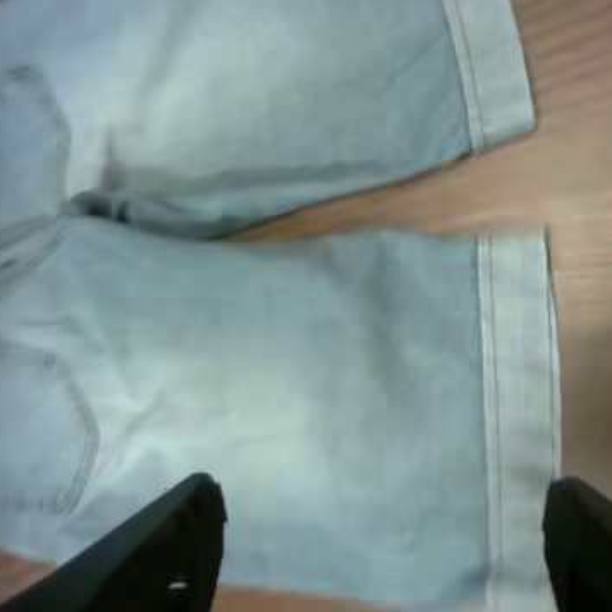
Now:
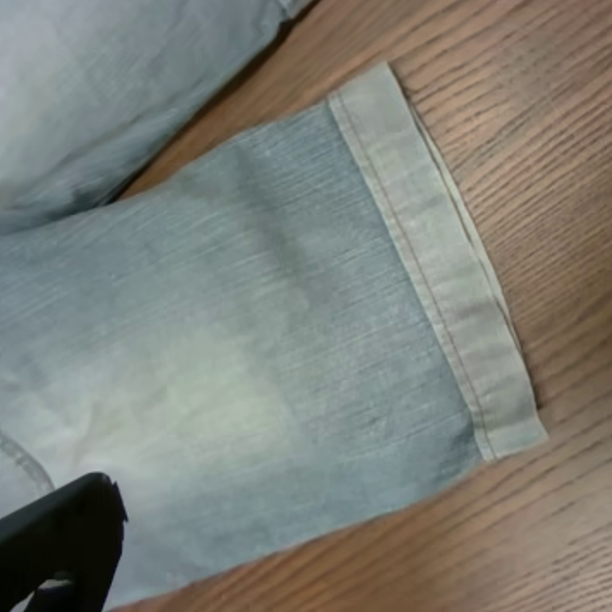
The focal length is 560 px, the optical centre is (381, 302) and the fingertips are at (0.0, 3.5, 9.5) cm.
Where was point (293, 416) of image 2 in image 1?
[333, 489]
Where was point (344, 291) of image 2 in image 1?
[422, 407]
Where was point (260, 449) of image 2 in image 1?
[290, 496]
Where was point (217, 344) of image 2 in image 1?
[290, 395]
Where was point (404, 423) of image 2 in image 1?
[428, 544]
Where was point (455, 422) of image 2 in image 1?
[472, 563]
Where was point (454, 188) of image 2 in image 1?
[557, 363]
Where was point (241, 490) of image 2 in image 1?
[258, 520]
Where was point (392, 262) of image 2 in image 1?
[475, 401]
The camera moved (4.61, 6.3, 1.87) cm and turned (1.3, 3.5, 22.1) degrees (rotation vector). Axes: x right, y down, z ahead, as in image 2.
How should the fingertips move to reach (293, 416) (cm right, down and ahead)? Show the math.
Same point in image 1: (333, 489)
Lens distortion: small
With the camera's turn undone = (333, 489) rotated by (-1.3, -3.5, -22.1) degrees = (376, 514)
Disparity in y = 514 - 416 = 98 px
Pixels from centre = 514 - 302 = 212 px
Depth = (focal length * move down - pixels from centre * move ahead) / disparity = (560 * 6.3 - 212 * 1.87) / 98 = (3528 - 396.44) / 98 = 3131.56 / 98 = 32.0 cm
Right of the camera = (x - centre x) * depth / focal length = (293 - 381) * 32.0 / 560 = -5.0 cm
Down from the camera = (y - centre y) * depth / focal length = (416 - 302) * 32.0 / 560 = 6.5 cm
From the fingertips = (right, down, depth) - fingertips = (-5.0, 6.5, 32.0) - (0.0, 3.5, 9.5) = (-5.0, 3.0, 22.5) cm
Between the fingers? no
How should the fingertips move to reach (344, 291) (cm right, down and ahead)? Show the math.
Same point in image 1: (422, 407)
Lens distortion: small
With the camera's turn undone = (422, 407) rotated by (-1.3, -3.5, -22.1) degrees = (428, 403)
Disparity in y = 403 - 291 = 112 px
Pixels from centre = 403 - 302 = 101 px
Depth = (focal length * move down - pixels from centre * move ahead) / disparity = (560 * 6.3 - 101 * 1.87) / 112 = (3528 - 188.87) / 112 = 3339.13 / 112 = 29.8 cm
Right of the camera = (x - centre x) * depth / focal length = (344 - 381) * 29.8 / 560 = -2.0 cm
Down from the camera = (y - centre y) * depth / focal length = (291 - 302) * 29.8 / 560 = -0.6 cm
From the fingertips = (right, down, depth) - fingertips = (-2.0, -0.6, 29.8) - (0.0, 3.5, 9.5) = (-2.0, -4.1, 20.3) cm
Between the fingers? no
